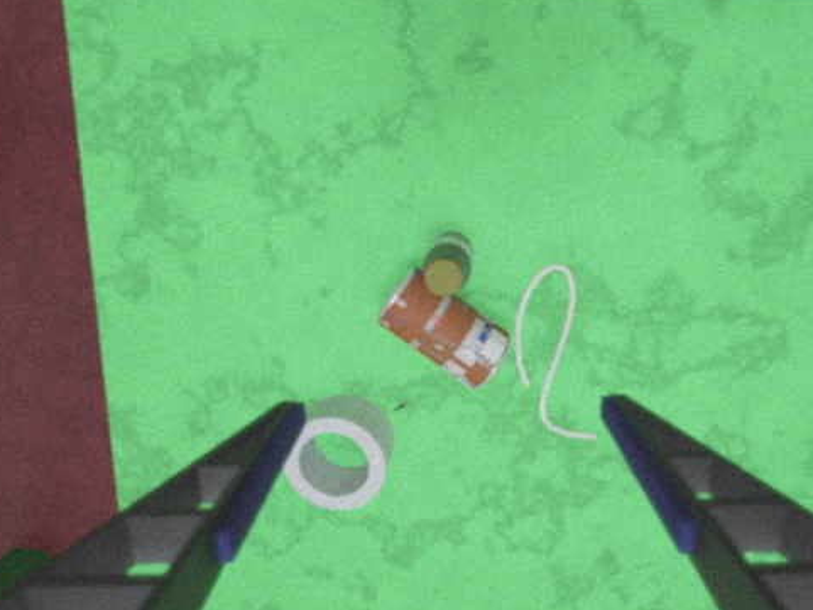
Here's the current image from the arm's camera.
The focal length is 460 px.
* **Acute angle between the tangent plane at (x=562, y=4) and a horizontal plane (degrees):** 0°
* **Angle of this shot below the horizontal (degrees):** 69°
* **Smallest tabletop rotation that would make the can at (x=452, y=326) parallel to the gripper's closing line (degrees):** 37°
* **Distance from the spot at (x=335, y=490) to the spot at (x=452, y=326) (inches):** 9.3 inches
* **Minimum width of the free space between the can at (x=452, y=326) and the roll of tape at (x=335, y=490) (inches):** 3.9 inches
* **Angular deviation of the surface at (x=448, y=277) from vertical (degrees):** 90°
